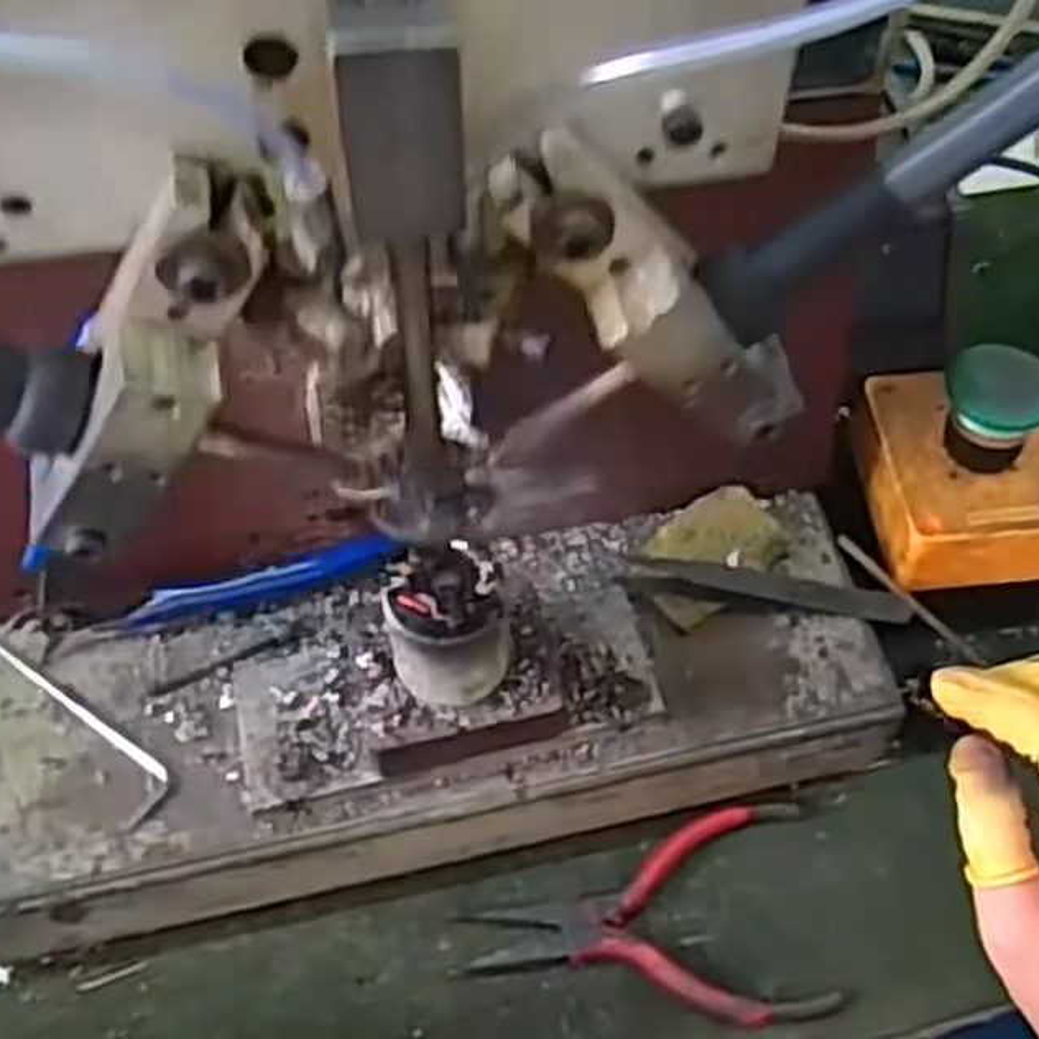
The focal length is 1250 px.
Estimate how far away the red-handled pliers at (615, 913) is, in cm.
41.1
